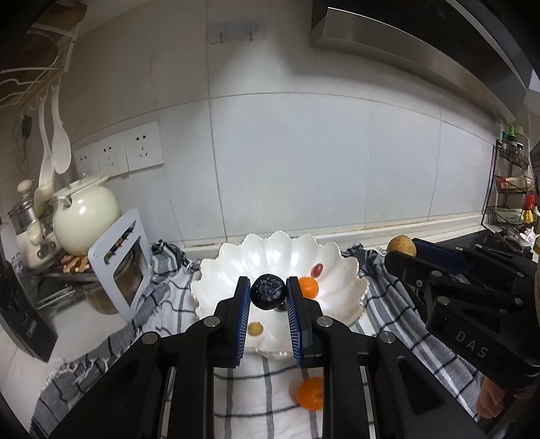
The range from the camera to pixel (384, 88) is 32.5 cm.
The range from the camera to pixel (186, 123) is 33.6 cm.
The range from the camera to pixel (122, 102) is 28.7 cm.
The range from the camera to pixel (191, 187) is 39.6 cm.
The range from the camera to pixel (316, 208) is 44.9 cm.
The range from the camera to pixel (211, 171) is 38.7 cm.
